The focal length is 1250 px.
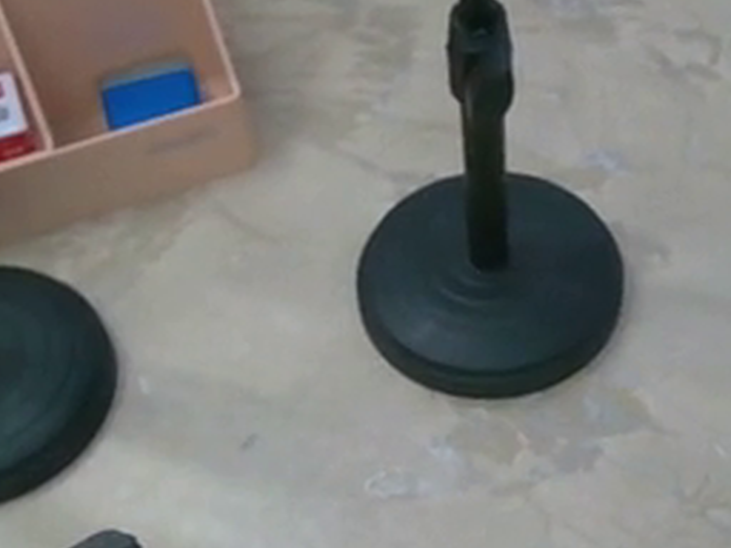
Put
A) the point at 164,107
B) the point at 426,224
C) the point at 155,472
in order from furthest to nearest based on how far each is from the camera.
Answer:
the point at 164,107
the point at 426,224
the point at 155,472

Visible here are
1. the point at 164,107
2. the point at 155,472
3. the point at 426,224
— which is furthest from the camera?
the point at 164,107

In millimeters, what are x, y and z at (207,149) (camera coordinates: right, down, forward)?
(-68, -53, 574)

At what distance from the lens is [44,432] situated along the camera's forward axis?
49.3cm

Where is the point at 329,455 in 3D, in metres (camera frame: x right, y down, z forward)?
(-0.013, 0.072, 0.489)

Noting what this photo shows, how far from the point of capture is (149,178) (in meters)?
0.576

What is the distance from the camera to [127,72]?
0.602 m

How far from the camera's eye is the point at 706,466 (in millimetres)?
466

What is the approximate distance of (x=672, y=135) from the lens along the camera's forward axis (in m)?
0.577

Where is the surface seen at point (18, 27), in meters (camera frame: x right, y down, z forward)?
(-0.145, -0.103, 0.567)

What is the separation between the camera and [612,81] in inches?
23.72

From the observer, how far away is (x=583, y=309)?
0.501m

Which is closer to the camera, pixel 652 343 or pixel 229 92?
pixel 652 343

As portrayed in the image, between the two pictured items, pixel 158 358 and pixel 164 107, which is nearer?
pixel 158 358

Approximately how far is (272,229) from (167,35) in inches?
4.10

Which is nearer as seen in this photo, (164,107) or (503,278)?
(503,278)

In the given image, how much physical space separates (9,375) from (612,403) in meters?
0.238

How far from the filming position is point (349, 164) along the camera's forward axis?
586 mm

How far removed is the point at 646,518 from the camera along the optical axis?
455 millimetres

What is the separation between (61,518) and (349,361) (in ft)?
0.420

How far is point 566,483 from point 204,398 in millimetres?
152

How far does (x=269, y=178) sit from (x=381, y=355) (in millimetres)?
114
